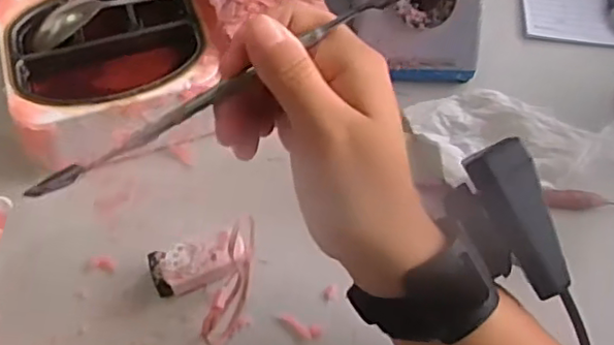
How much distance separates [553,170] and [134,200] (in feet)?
0.81

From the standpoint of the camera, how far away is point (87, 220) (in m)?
0.38

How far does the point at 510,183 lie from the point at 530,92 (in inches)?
6.87

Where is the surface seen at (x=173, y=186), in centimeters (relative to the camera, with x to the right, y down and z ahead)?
(-8.1, 0.8, 40.2)

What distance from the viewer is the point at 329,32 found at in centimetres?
25.5

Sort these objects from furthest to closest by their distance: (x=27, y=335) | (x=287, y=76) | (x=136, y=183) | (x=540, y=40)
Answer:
(x=540, y=40) > (x=136, y=183) > (x=27, y=335) > (x=287, y=76)

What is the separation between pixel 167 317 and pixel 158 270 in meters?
0.03

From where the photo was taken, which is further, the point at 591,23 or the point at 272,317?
the point at 591,23

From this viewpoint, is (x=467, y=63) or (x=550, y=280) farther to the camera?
(x=467, y=63)

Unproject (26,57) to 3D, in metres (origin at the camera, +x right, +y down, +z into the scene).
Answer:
(-0.163, -0.068, 0.382)

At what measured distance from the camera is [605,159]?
1.193 feet

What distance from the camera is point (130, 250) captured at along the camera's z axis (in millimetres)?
379

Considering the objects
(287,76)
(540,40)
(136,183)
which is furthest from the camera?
(540,40)

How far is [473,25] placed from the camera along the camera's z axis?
1.312ft

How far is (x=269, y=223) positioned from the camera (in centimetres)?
38.7

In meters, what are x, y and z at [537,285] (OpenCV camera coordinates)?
(0.101, 0.049, 0.280)

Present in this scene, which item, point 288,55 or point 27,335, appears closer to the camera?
point 288,55

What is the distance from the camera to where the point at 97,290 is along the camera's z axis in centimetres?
36.6

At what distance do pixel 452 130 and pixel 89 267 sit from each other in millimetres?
234

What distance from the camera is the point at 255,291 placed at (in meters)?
0.36

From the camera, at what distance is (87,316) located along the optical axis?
358mm

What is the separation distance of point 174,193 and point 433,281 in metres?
0.19

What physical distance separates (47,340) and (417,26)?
0.28 metres
